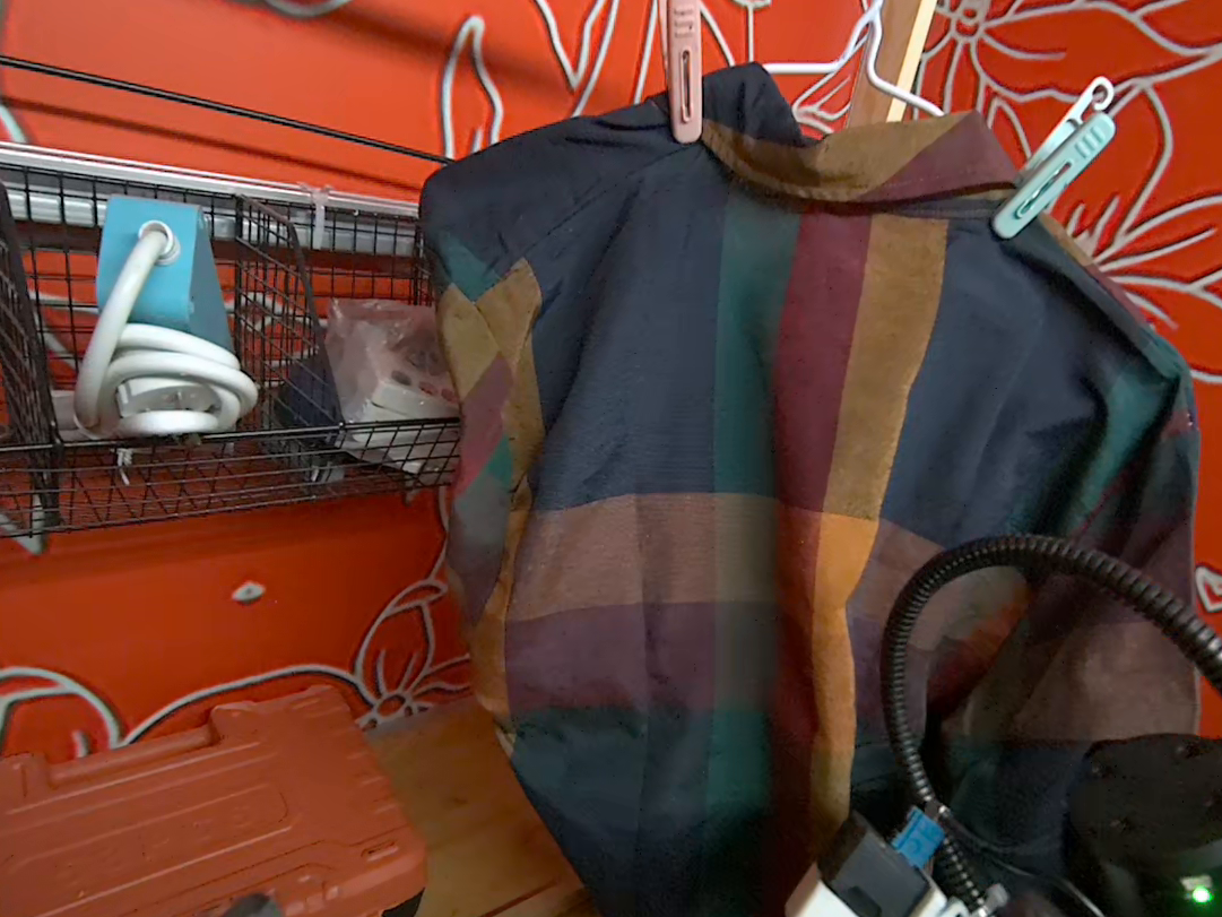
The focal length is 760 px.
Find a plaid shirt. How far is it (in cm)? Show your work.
Position in the image: (782, 383)
Opposite edges: (482, 700), (1045, 229)
Size in the image = sqrt((1045 - 482)**2 + (700 - 229)**2) = 734 px
True size ~ 34.6 cm
Distance from the camera = focal length * true size / size in the image = 760 * 34.6 / 734 = 35.8 cm
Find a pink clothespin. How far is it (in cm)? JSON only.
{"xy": [676, 105], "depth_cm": 33.4}
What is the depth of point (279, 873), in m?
0.44
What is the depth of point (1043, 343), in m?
0.37
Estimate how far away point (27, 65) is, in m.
0.34
